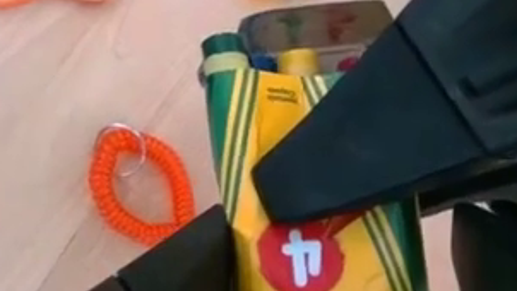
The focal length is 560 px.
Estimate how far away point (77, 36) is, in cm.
25.5
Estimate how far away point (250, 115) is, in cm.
10.5
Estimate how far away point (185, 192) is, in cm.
26.0
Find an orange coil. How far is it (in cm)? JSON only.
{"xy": [118, 142], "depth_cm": 24.9}
